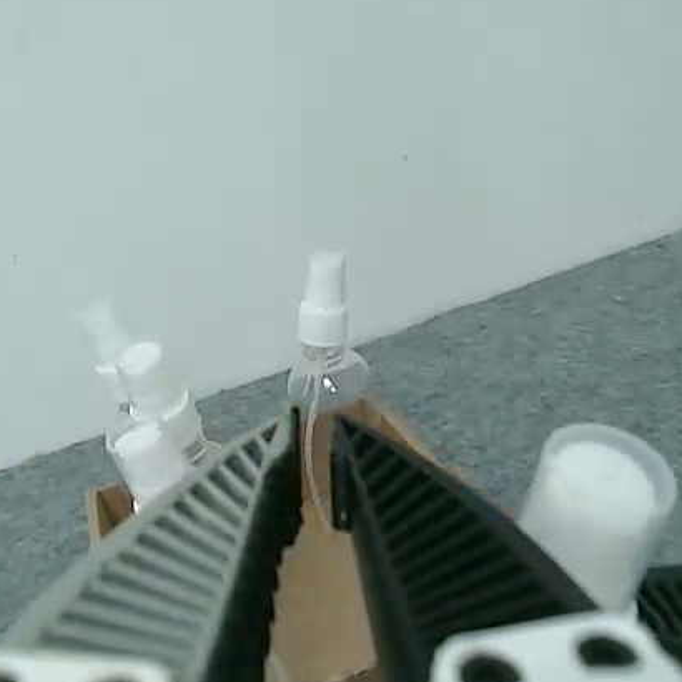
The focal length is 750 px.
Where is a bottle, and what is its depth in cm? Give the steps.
Pixel: (331, 373)
Endpoints: (289, 382), (364, 394)
Apparent size = √((364 - 289)² + (394 - 382)²) = 76 px
Real size ≈ 3.7 cm
Depth = focal length · real size / apparent size = 750 · 3.7 / 76 = 36.5 cm
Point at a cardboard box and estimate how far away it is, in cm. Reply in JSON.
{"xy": [323, 644], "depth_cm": 32.9}
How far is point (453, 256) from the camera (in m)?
0.596
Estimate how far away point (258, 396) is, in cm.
52.5
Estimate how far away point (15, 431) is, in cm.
48.2
